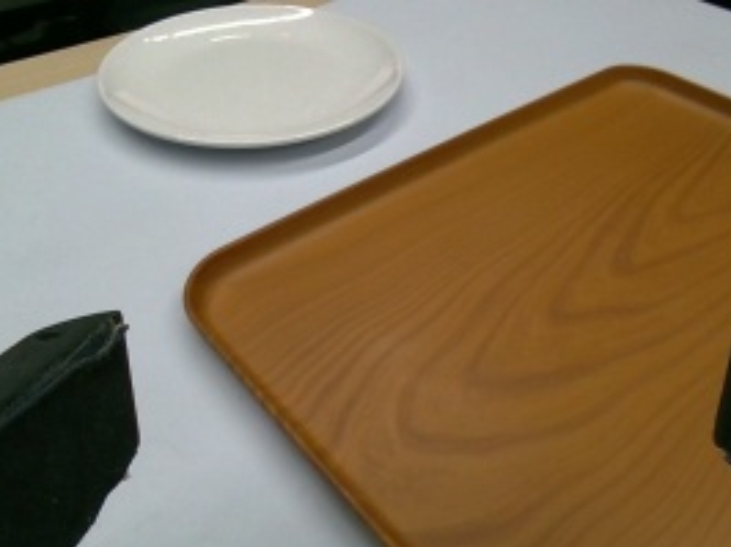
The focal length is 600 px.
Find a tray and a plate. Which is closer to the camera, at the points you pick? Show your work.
Tray: pixel (572, 314), depth: about 27.2 cm
Plate: pixel (248, 72), depth: about 41.5 cm
Comparison: 27.2 < 41.5
Closer: tray
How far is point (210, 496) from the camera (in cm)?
21.1
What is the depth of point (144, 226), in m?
0.306
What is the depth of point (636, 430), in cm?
23.3
